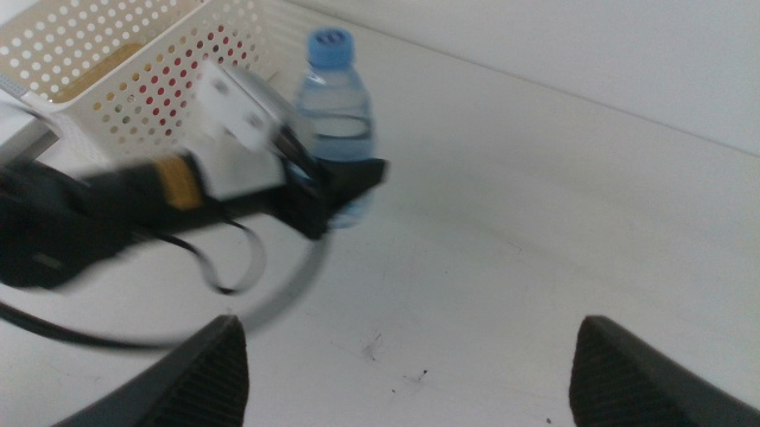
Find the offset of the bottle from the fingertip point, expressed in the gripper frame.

left: 4.0 cm, up: 1.8 cm and forward: 27.0 cm

